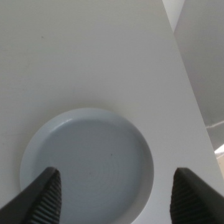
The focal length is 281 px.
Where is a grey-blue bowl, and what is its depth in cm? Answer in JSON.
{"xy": [88, 163], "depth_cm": 41.5}
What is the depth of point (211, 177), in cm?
40.4
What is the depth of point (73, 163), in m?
0.414
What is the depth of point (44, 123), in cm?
44.9
